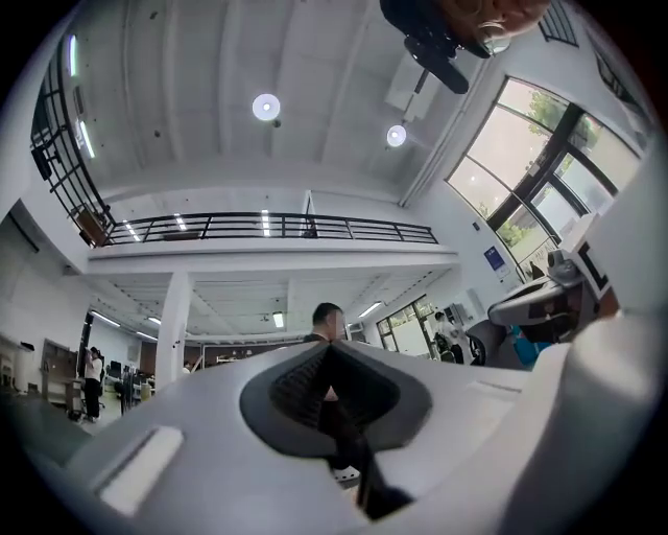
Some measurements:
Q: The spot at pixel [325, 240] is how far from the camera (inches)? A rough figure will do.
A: I'd say 95 inches.
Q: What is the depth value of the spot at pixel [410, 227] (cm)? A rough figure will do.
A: Depth: 391 centimetres.
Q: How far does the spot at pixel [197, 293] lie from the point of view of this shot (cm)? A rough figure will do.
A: That's 252 centimetres.
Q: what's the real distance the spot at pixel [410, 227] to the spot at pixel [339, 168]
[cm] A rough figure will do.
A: About 298 centimetres, straight-line.
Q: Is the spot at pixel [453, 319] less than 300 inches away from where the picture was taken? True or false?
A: true
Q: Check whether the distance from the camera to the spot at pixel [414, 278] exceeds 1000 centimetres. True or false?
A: false
